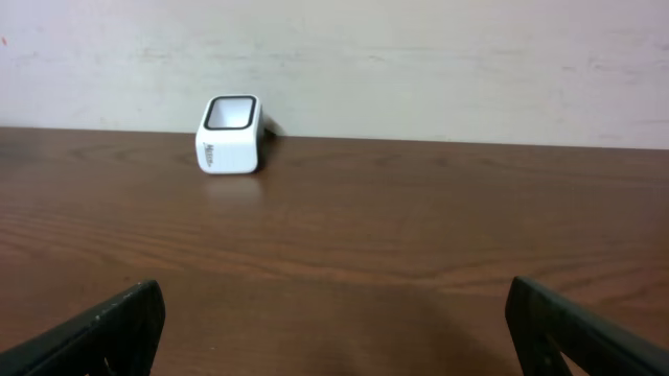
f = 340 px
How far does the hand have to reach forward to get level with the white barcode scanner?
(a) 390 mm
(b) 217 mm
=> (a)
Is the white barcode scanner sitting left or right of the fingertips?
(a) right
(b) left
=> (b)
